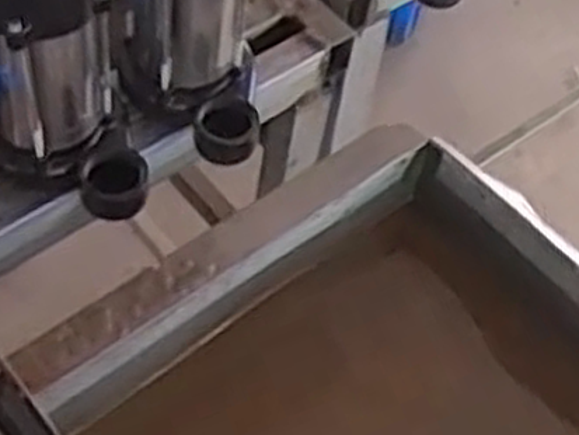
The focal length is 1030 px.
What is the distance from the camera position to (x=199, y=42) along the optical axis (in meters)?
0.98

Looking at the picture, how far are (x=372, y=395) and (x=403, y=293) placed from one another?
9.9cm

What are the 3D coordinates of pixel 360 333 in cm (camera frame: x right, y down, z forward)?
(6.8, 10.9, 101.6)

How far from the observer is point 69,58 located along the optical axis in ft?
2.84

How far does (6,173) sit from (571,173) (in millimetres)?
1481

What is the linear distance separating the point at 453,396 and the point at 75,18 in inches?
19.41

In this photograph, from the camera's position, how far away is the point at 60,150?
876 millimetres

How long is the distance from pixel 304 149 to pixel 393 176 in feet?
0.61

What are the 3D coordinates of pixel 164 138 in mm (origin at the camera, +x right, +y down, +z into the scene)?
(-114, -73, 940)

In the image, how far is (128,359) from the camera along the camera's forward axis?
2.741 ft

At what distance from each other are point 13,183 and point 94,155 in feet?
0.25

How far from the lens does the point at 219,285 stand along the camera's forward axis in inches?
34.33

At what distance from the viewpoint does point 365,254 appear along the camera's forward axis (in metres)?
1.03

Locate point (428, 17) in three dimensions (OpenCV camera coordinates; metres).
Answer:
(0.302, -0.437, 2.233)

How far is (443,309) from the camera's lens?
100.1 cm

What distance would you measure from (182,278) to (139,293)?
0.126 ft

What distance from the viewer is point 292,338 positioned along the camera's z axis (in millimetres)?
1023

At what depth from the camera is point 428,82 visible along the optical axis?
224.0 centimetres
